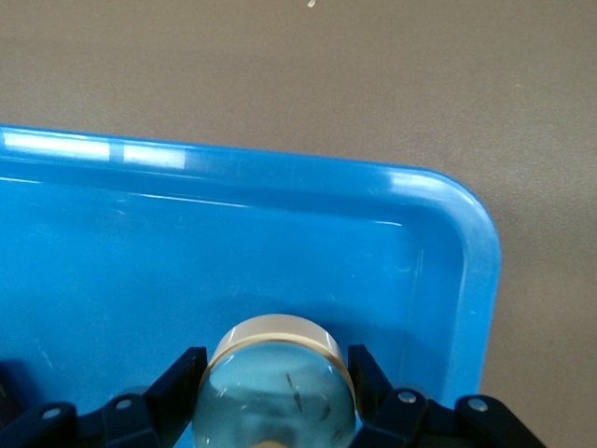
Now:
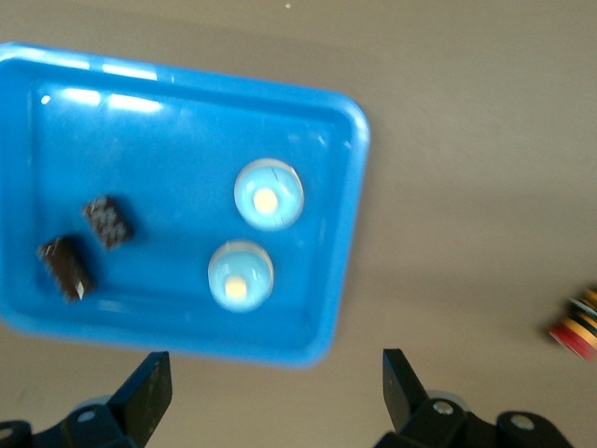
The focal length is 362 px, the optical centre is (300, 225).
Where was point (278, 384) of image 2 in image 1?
out of view
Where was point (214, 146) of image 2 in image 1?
[176, 273]
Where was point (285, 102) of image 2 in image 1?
[309, 194]
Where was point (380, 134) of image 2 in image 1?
[504, 243]
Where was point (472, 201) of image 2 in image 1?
out of view
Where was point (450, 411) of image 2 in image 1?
on the gripper
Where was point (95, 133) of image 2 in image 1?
out of view
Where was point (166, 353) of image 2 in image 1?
on the gripper
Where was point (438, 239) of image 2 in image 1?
out of view
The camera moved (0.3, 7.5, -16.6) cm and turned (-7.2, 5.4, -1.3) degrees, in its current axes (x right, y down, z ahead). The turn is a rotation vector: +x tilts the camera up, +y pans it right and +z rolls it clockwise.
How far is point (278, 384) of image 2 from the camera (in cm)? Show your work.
Match in image 1: out of view, so can't triangulate
Estimated depth ~ 40.7 cm
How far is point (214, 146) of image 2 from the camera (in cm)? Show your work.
Match in image 1: (176, 273)
Lens distortion: small
Without the rotation = (176, 273) rotated by (7.2, -5.4, 1.3) degrees = (137, 225)
Shift in y = 225 - 146 = 79 px
Pixels from centre = 225 - 225 = 0 px
Depth = (focal length * move down - pixels from centre * move ahead) / shift = (362 * 7.5 - 0 * (-16.6)) / 79 = (2715 - 0) / 79 = 2715 / 79 = 34.4 cm
